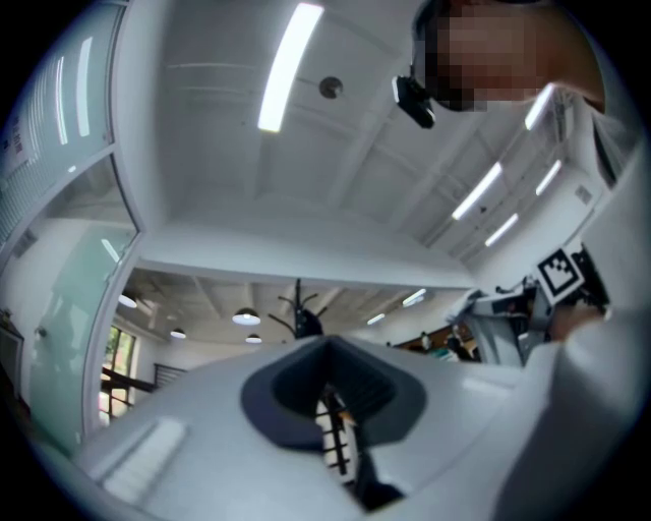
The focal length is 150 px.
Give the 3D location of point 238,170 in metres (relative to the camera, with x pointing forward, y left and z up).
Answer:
(1.904, 1.306, 1.334)

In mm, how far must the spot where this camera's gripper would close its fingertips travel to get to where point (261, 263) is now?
1705

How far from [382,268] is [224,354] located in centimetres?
609.2

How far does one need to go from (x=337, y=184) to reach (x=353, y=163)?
46.6 centimetres

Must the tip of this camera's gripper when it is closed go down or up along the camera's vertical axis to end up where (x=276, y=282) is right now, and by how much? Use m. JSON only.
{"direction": "down", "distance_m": 0.204}

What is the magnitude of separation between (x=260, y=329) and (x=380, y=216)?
19.340ft

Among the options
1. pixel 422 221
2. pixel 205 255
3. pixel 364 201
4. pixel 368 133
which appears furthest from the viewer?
pixel 422 221

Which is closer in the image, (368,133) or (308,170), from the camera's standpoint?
(368,133)

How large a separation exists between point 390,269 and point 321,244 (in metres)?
1.24

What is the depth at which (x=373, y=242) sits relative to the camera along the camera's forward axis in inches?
109.02

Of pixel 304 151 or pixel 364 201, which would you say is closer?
pixel 304 151

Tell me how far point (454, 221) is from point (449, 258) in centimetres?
139.2

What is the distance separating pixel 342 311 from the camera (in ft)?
21.62

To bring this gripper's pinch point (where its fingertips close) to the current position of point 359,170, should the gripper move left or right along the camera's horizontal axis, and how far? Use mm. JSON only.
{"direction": "right", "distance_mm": 553}

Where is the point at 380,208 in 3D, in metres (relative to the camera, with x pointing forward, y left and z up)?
(3.055, -1.151, 1.105)

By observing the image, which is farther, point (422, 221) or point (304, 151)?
point (422, 221)

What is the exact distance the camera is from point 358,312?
679.6 cm

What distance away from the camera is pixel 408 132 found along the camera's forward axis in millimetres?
1852

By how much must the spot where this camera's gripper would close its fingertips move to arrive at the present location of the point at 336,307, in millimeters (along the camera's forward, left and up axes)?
(6114, -393, -1942)

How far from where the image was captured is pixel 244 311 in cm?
259.4

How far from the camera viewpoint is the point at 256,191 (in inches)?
86.20

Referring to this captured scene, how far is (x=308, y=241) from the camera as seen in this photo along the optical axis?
7.056 ft

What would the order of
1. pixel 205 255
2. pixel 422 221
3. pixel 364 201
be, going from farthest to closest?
1. pixel 422 221
2. pixel 364 201
3. pixel 205 255

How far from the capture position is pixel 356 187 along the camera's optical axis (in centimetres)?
262.9

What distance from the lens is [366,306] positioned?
647.5 cm

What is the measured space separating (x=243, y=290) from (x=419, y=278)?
15.525 feet

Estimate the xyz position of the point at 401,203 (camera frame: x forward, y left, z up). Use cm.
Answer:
(298.0, -159.7, 122.4)
